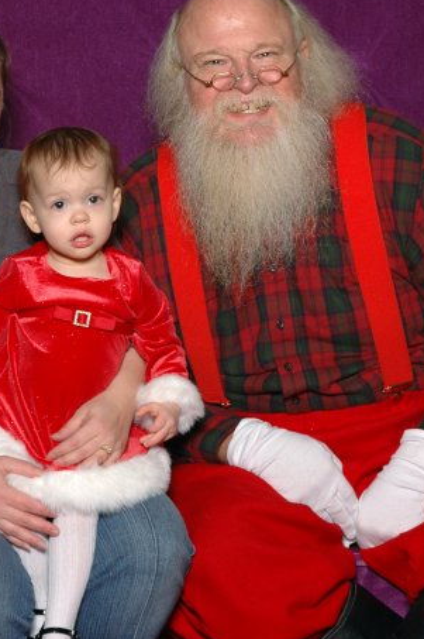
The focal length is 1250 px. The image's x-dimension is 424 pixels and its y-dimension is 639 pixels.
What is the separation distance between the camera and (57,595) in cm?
194

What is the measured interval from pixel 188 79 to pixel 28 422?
866 mm

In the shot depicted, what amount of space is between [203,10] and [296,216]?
0.46 m

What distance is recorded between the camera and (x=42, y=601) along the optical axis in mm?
2001

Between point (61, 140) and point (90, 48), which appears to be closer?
point (61, 140)

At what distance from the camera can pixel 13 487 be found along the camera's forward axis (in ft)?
6.53

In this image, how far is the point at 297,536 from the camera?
6.98 ft

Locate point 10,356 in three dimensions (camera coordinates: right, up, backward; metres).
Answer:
(-0.34, -0.06, -2.10)

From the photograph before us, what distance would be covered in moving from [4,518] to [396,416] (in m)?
0.82

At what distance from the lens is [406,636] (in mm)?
2001

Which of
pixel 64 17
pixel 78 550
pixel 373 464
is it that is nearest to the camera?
pixel 78 550

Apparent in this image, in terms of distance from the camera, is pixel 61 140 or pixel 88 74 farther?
pixel 88 74

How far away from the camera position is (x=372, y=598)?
218 cm

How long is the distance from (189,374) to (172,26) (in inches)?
29.9

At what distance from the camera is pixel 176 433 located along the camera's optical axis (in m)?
2.20

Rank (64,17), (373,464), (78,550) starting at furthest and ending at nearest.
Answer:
(64,17) > (373,464) > (78,550)

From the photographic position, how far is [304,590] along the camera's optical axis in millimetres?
2042

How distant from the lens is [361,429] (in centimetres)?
240

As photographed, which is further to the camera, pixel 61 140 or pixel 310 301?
pixel 310 301

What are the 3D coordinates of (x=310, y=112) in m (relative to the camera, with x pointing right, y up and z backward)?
(0.20, 0.42, -2.50)

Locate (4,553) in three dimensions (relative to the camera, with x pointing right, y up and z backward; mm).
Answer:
(-329, -372, -1978)

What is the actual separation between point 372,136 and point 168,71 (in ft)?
1.57

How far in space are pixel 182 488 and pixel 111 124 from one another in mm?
937
